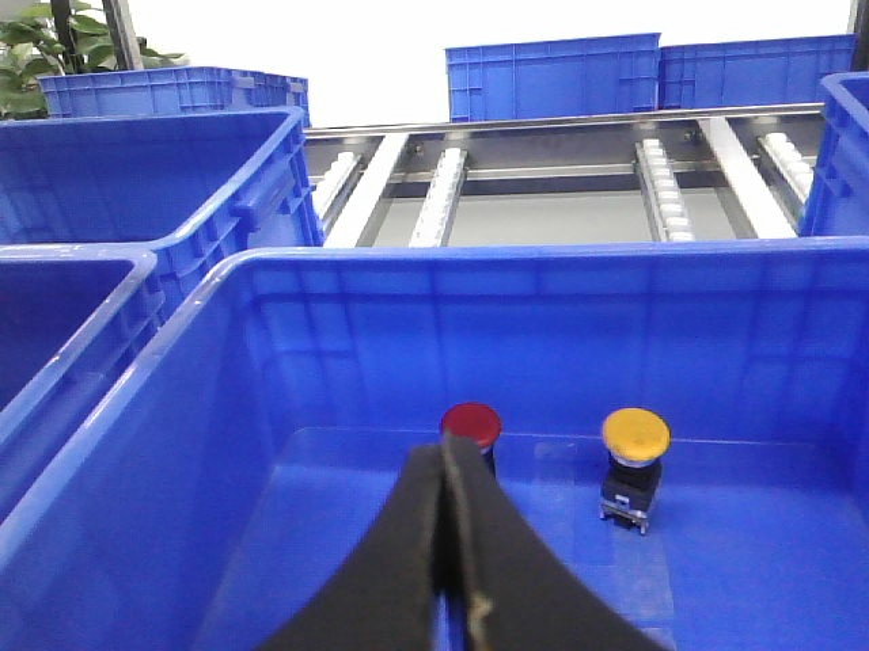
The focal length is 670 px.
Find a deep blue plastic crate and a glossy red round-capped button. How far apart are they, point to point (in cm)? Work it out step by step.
Deep blue plastic crate: at (584, 75), depth ≈ 138.7 cm
Glossy red round-capped button: at (475, 421), depth ≈ 42.6 cm
Offset across the image ≈ 62.6 cm
Depth offset = 138.7 - 42.6 = 96.1 cm
Straight-line distance = √(offset across the image² + depth offset²) = √(62.6² + 96.1²) = 114.7 cm
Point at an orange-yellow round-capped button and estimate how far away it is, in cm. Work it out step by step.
Pixel: (634, 433)
Edges: (603, 435), (670, 435)
Apparent size = 670 - 603 = 67 px
True size ≈ 3.8 cm
Distance from the camera = focal length × true size / apparent size = 670 × 3.8 / 67 = 38.0 cm
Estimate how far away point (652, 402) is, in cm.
47.3
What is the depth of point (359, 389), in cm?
50.9
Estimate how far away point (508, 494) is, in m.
0.472
